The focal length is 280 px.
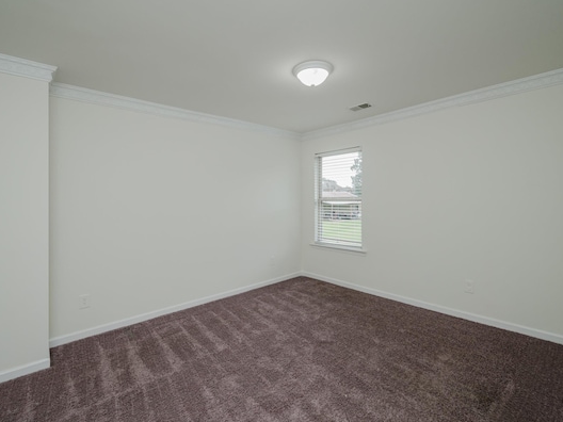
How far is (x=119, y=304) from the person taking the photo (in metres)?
3.06

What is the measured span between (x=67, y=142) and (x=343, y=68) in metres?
2.73

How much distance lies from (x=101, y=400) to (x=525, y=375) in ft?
10.3

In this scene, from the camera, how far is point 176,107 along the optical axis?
339cm

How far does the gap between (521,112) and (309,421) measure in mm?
3348

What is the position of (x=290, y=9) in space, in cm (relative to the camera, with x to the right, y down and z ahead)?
(6, -123, 171)

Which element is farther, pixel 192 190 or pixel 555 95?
pixel 192 190

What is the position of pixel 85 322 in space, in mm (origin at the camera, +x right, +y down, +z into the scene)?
(-1999, 1140, 2841)

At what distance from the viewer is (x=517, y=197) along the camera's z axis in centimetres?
278

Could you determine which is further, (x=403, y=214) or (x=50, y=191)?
(x=403, y=214)

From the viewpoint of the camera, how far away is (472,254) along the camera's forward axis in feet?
10.1

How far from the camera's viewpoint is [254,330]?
2.91 m

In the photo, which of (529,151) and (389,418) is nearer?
(389,418)

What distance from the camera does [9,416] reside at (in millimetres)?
1782

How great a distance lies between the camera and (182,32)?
6.35 ft

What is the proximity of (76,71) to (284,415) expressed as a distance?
10.5ft

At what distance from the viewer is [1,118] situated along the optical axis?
2.19 metres

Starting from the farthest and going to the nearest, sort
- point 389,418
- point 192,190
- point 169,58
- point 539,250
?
point 192,190 > point 539,250 > point 169,58 > point 389,418

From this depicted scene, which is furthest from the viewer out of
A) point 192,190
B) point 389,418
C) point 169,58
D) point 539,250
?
point 192,190

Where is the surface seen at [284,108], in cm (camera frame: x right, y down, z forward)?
(3, -130, 351)

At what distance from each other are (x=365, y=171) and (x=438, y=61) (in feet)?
6.00

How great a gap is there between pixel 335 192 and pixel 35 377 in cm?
400

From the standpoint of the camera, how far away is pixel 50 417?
1762 mm
